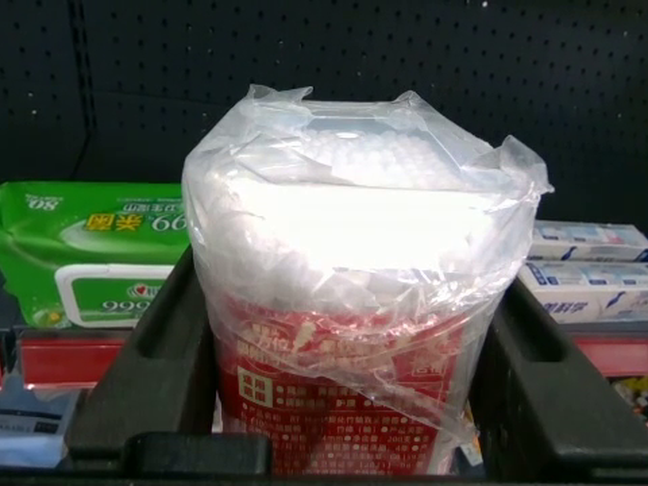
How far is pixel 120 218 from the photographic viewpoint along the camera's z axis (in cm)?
24.0

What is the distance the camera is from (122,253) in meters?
0.229

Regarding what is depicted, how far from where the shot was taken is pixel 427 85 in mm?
570

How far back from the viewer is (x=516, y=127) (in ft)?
2.043

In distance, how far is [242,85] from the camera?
1.719 feet

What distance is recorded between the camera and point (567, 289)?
37.7 cm

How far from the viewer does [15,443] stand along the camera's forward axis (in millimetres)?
542
